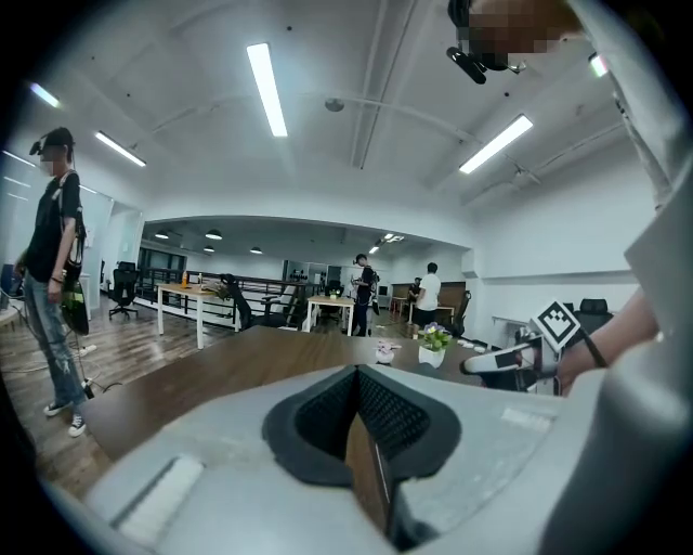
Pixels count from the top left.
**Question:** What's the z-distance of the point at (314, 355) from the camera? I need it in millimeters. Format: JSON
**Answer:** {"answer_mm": 576}

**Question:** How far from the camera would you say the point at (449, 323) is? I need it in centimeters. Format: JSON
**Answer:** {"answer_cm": 286.5}

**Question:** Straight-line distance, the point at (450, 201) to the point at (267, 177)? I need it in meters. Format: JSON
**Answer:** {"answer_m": 3.688}

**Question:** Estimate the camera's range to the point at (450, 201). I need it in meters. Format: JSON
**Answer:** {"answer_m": 2.921}

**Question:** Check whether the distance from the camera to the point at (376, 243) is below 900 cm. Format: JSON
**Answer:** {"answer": true}

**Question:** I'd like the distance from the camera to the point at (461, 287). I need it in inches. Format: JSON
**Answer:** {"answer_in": 135.7}

